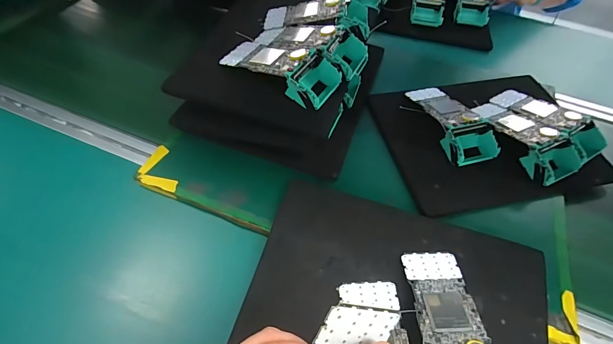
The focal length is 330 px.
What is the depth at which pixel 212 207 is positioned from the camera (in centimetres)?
46.4

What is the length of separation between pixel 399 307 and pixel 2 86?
2.589 feet

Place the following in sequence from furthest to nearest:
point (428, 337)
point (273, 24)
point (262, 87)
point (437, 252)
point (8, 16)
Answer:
1. point (8, 16)
2. point (273, 24)
3. point (262, 87)
4. point (437, 252)
5. point (428, 337)

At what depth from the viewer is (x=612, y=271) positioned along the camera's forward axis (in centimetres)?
55.9

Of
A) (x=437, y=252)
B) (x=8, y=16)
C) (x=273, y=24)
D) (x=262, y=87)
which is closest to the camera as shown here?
(x=437, y=252)

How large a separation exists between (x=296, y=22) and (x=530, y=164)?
1.411 feet

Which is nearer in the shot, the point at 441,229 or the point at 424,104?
the point at 441,229

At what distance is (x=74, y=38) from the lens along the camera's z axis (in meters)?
0.749

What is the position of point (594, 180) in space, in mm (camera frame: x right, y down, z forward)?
(452, 13, 514)

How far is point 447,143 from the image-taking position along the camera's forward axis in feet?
1.669

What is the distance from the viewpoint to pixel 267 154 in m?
0.481

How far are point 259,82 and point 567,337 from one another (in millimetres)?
497

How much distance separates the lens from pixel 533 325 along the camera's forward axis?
1.234 feet

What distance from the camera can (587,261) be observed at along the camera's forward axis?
594mm

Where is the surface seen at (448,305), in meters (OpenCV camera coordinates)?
(0.156, 0.147, 0.360)

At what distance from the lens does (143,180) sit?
472mm

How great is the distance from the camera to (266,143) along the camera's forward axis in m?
0.480

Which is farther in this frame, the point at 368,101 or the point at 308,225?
the point at 368,101

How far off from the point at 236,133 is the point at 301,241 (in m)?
0.192

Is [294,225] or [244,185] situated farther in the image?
[244,185]

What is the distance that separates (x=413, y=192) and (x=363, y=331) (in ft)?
0.890

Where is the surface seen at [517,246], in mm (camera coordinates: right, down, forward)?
(274, 96, 425)

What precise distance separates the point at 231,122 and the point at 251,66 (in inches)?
3.46
